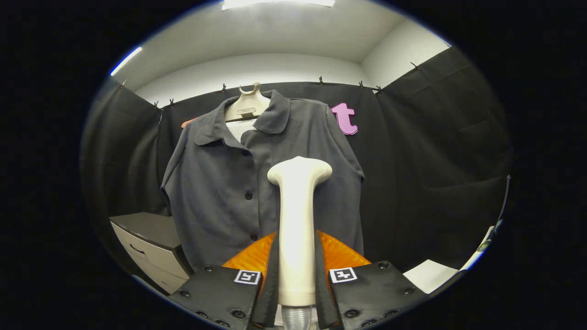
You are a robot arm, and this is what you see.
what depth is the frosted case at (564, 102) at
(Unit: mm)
I don't see any frosted case in this image.
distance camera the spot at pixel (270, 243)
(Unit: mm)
111 mm.
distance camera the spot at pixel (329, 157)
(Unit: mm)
295 mm.
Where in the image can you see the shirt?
(220, 183)
